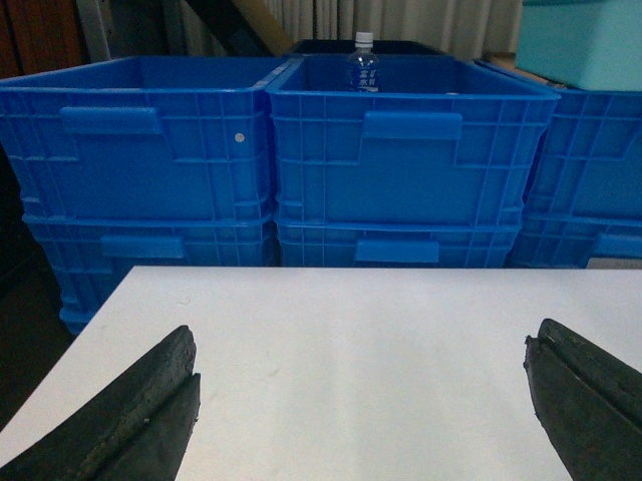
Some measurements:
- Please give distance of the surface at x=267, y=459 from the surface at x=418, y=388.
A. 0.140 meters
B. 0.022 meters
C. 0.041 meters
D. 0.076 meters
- A. 0.140 meters
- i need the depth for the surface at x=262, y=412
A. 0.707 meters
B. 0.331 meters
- B. 0.331 meters
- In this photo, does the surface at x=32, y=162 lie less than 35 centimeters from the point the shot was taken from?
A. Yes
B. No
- B. No
